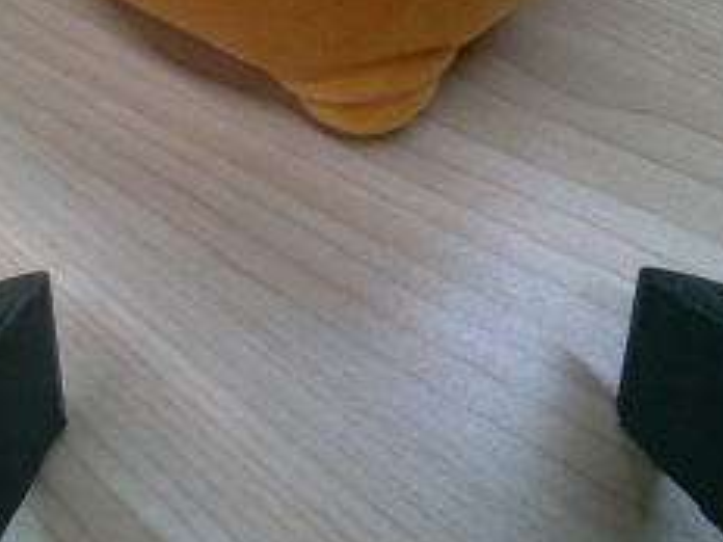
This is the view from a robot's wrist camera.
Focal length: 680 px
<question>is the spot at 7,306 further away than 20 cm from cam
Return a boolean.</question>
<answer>false</answer>
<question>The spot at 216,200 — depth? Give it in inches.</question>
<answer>4.6</answer>
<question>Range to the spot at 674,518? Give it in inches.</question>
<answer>4.0</answer>
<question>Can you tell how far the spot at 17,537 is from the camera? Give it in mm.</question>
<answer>89</answer>
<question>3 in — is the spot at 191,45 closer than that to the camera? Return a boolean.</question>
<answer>false</answer>
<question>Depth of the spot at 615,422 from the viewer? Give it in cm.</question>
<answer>10.7</answer>
